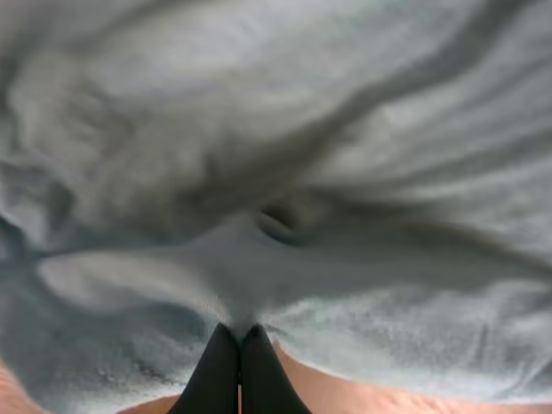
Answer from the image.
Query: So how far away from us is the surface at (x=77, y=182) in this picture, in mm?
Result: 155 mm
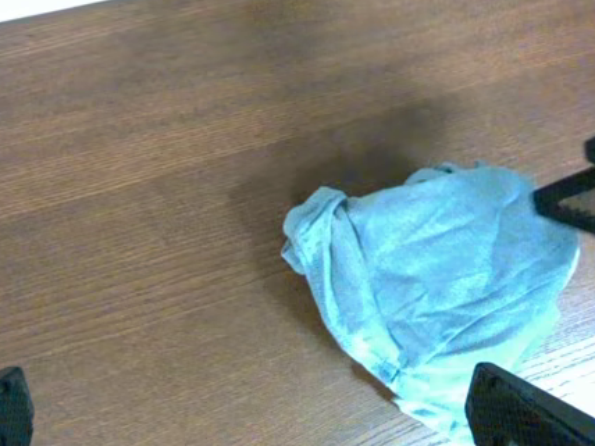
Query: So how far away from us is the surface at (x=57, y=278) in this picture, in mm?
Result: 302 mm
